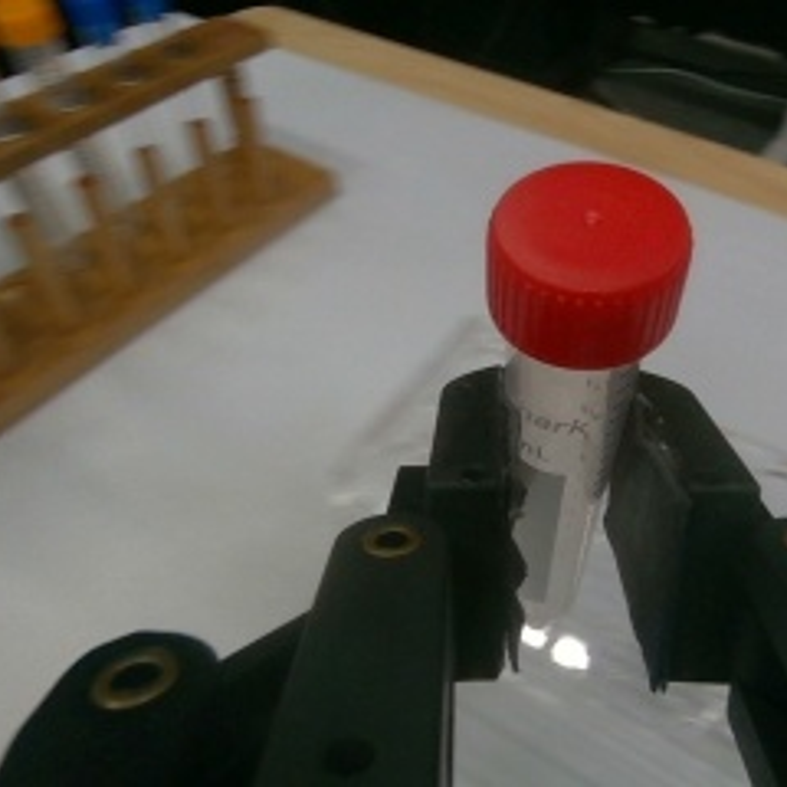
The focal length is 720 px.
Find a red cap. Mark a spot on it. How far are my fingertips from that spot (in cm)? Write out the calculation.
Where the fingertips would meet: pixel (547, 434), depth ≈ 11.2 cm
Red cap: pixel (591, 221), depth ≈ 5.8 cm
Ahead = object depth - fingertip depth = 5.8 - 11.2 = -5.4 cm
Right of the fingertips ≈ -0.1 cm
Down from the fingertips ≈ -2.0 cm
Straight-line distance = sqrt(ahead^2 + right^2 + down^2) = sqrt((-5.4)^2 + (-0.1)^2 + (-2.0)^2) = 5.8 cm
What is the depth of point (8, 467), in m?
0.279
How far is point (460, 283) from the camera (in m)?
0.367
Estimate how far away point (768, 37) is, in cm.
199.1
